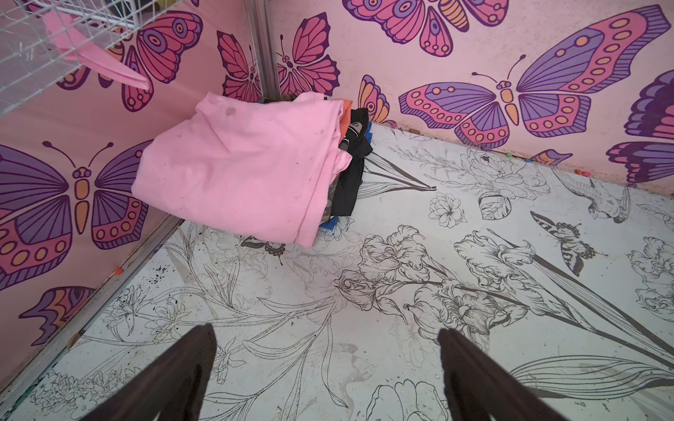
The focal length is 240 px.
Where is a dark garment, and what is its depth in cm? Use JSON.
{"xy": [359, 148], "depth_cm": 38.3}
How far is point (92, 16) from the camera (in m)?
0.17
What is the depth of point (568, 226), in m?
0.34
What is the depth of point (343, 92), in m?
0.51
